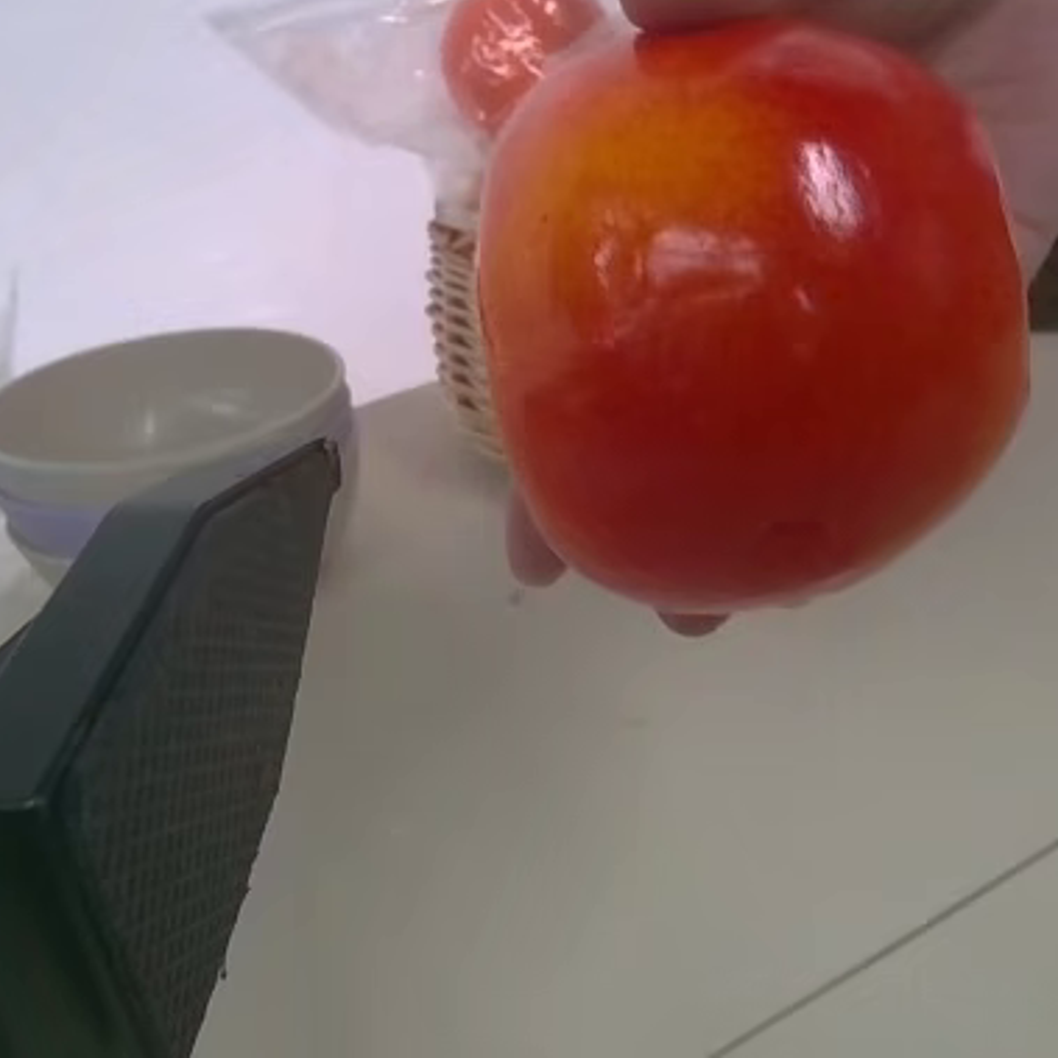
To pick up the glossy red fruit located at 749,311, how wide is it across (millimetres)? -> ~55 millimetres
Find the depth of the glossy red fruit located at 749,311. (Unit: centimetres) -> ~10.2 centimetres
